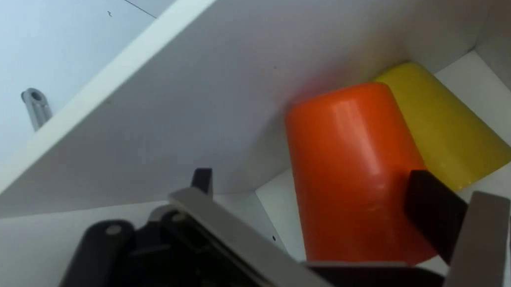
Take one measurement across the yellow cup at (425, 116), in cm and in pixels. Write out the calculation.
Actual size ~ 8.4 cm
Endpoints: (380, 74), (488, 175)
Size in the image = sqrt((488 - 380)**2 + (175 - 74)**2) = 148 px
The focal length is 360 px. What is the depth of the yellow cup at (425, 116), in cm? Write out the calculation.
Distance = focal length * actual size / size in the image = 360 * 8.4 / 148 = 20.4 cm
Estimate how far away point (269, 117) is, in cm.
21.1
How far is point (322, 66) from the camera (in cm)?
18.3
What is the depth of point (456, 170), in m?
0.199
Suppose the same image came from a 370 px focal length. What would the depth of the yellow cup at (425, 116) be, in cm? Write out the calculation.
Distance = focal length * actual size / size in the image = 370 * 8.4 / 148 = 21.0 cm
